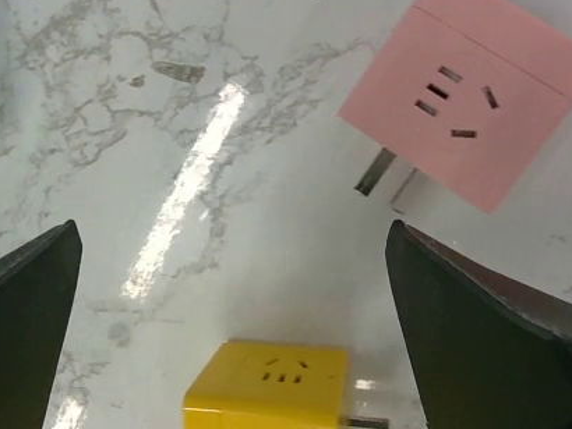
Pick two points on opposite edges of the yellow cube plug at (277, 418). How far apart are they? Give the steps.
Real span ≈ 5.9 cm
Opposite edges: (183, 418), (342, 418)
Span in pixels = 342 - 183 = 159 px
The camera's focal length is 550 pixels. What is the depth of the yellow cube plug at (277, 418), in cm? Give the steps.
Depth = focal length × real span / span in pixels = 550 × 5.9 / 159 = 20.4 cm
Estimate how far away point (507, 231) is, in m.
0.226
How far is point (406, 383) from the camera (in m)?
0.240
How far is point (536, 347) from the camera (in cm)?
7.5
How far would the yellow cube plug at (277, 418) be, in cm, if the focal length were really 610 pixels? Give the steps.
Depth = focal length × real span / span in pixels = 610 × 5.9 / 159 = 22.6 cm
